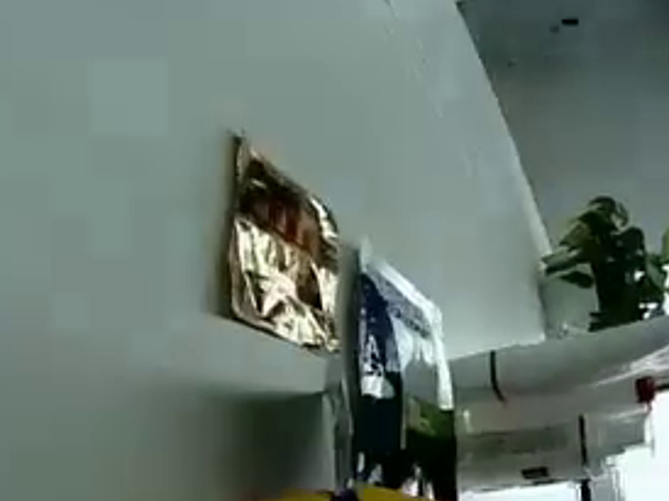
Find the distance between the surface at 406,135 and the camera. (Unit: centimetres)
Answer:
36.2 cm
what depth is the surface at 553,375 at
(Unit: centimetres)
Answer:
27.2 cm
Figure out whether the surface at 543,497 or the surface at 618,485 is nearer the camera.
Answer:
The surface at 543,497
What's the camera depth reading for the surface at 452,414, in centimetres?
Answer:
28.4 cm
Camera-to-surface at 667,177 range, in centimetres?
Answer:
242.7 cm
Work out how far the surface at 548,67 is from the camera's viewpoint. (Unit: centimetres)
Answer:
304.4 cm
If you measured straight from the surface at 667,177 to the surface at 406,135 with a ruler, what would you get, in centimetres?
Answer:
276.4 cm
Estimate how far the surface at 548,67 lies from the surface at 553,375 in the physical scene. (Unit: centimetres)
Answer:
331.0 cm
